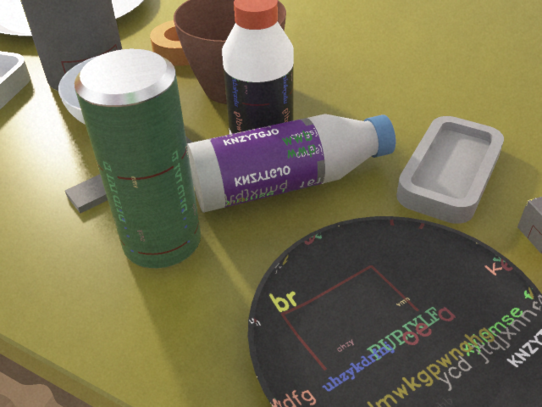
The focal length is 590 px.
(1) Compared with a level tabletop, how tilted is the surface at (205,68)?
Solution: 76 deg
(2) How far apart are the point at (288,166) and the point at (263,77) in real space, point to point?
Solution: 6.7 cm
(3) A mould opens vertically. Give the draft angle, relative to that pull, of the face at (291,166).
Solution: 24 deg
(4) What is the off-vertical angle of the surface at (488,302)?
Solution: 75 deg
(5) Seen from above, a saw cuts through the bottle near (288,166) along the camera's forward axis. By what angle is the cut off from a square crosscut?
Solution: 18 deg
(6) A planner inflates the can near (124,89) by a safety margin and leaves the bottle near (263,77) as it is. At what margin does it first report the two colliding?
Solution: 8.0 cm
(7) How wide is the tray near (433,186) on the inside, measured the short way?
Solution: 4.0 cm
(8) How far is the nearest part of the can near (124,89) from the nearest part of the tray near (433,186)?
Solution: 14.4 cm
